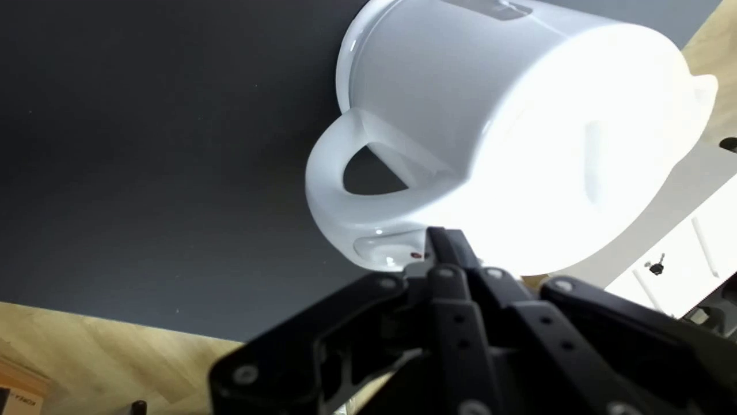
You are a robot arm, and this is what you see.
- the surface at (148,374) camera depth: 1359 mm.
- the surface at (53,248) camera depth: 305 mm.
- the surface at (620,95) camera depth: 175 mm.
- the surface at (31,389) camera depth: 1176 mm.
